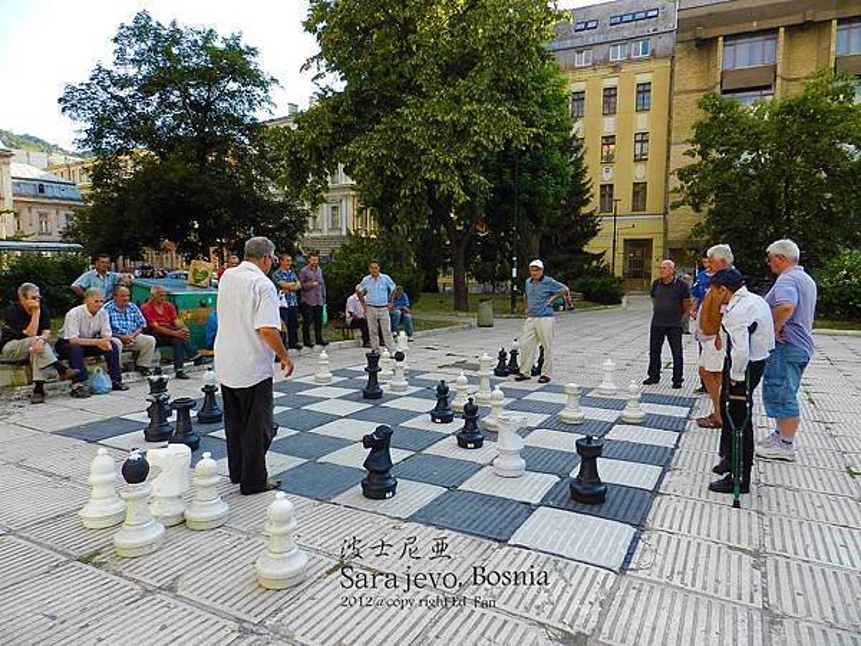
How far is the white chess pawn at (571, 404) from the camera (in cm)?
564.1
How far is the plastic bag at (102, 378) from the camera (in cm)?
702.0
